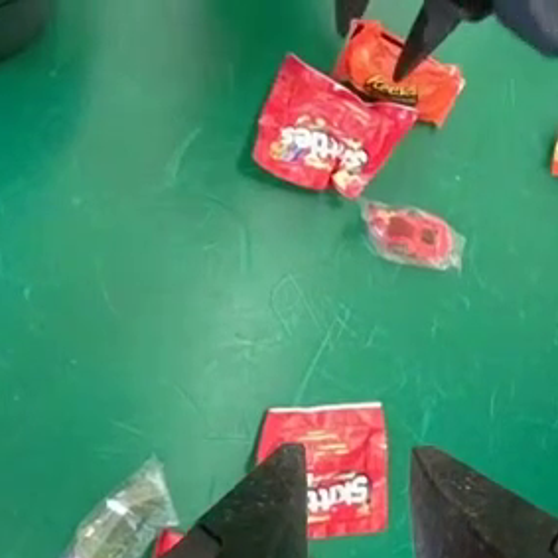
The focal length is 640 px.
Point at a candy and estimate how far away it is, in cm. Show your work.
Position in the image: (326, 140)
Endpoints: (264, 107), (385, 161)
Size in pixels = √((385 - 264)² + (161 - 107)²) = 133 px
Real size ≈ 7.1 cm
Distance = focal length · real size / size in pixels = 640 · 7.1 / 133 = 34.2 cm
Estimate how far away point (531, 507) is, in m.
0.08
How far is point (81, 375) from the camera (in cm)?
31.8
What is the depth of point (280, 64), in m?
0.35
